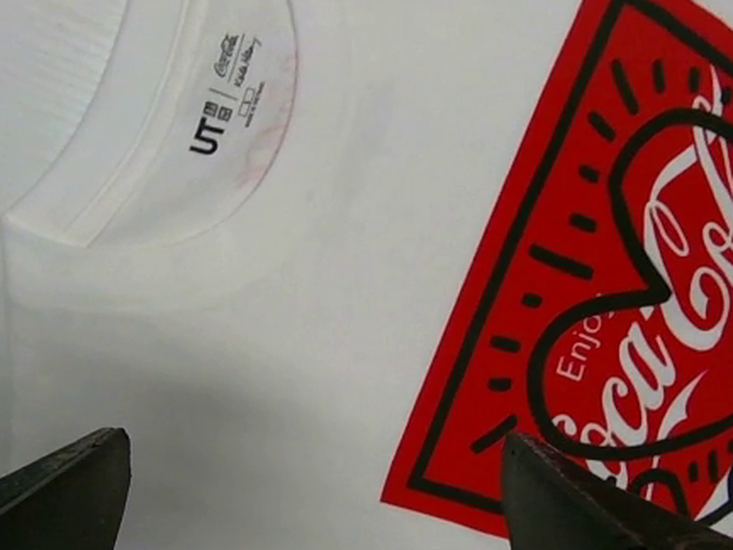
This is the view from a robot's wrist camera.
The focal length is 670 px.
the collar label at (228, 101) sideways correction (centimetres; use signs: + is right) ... -3.7
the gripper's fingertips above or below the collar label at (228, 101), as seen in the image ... below
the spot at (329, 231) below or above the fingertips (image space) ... above
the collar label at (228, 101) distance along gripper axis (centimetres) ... 16.3
